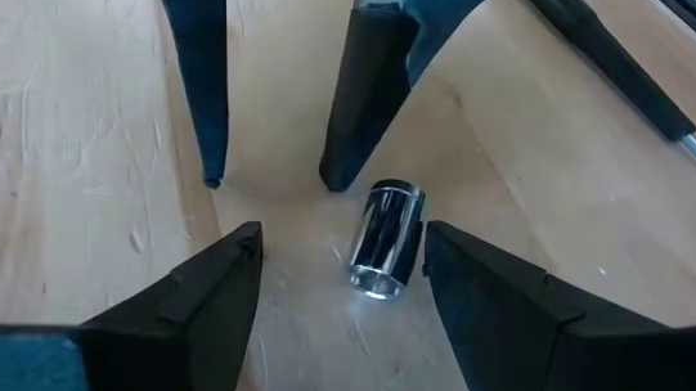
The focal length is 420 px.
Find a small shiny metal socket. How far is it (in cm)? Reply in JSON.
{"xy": [386, 239], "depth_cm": 10.4}
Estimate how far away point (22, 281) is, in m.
0.100
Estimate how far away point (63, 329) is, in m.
0.035
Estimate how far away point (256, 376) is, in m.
0.096
